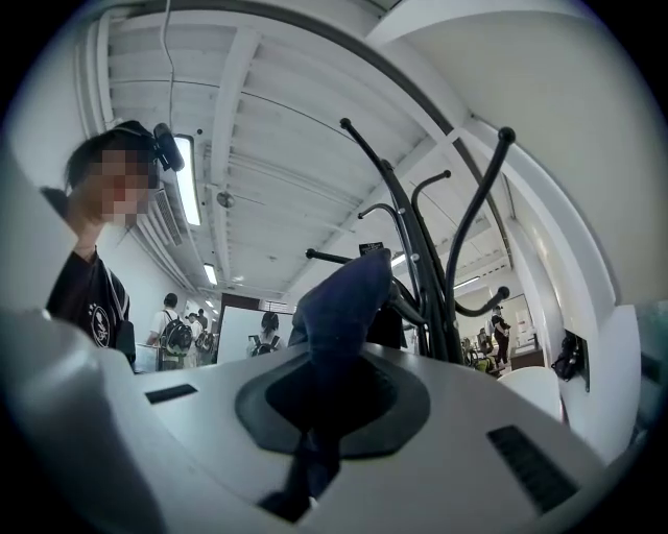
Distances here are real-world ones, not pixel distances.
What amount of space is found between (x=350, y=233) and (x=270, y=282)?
3.020m

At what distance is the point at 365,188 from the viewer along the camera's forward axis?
1.752 m

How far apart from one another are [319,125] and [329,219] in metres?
1.229

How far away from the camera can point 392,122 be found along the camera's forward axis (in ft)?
3.538

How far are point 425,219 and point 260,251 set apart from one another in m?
2.929

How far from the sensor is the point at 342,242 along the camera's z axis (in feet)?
7.830

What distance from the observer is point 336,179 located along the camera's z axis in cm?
164.7

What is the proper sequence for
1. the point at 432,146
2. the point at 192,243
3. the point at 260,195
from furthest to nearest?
the point at 192,243 → the point at 260,195 → the point at 432,146

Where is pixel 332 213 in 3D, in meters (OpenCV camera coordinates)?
(-0.045, -0.689, 2.098)

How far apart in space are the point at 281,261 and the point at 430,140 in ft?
10.254

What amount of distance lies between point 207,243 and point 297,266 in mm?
1916

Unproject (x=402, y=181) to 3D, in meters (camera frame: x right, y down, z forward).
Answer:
(0.681, -0.838, 1.447)

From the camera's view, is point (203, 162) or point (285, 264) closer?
point (203, 162)

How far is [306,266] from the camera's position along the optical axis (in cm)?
335.7

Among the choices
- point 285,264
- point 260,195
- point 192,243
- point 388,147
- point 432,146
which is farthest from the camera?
point 285,264

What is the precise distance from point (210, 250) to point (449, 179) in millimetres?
4147

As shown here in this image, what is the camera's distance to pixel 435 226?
90.71 inches

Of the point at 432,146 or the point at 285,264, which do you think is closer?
the point at 432,146

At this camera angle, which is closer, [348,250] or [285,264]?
[348,250]

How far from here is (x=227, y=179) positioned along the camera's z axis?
147.5 centimetres

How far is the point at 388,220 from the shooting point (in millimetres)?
2175

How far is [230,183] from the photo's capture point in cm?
154.5

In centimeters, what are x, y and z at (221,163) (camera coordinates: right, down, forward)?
(-109.5, -96.8, 117.6)
